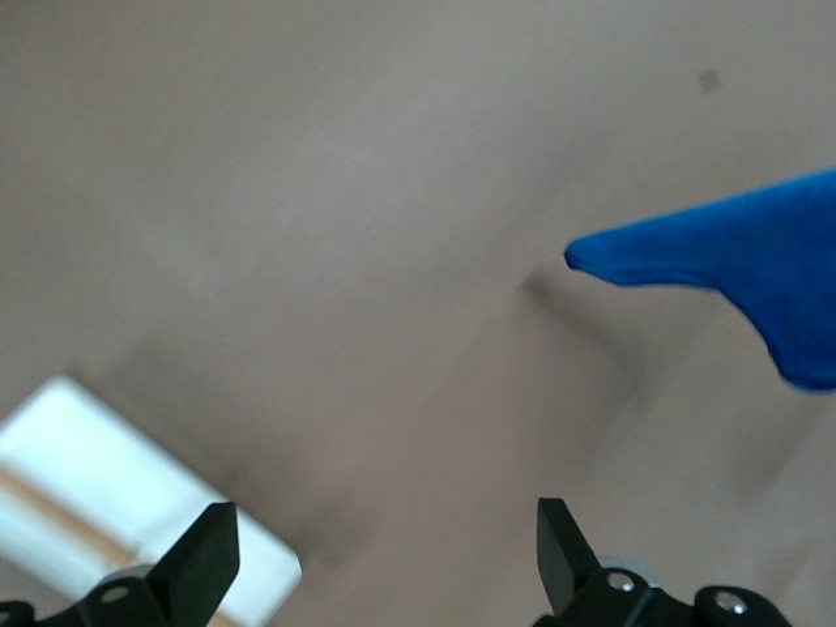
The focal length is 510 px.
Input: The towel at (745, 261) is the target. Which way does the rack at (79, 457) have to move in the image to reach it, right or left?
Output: Right.
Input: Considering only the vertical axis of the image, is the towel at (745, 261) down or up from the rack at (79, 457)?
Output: Up.
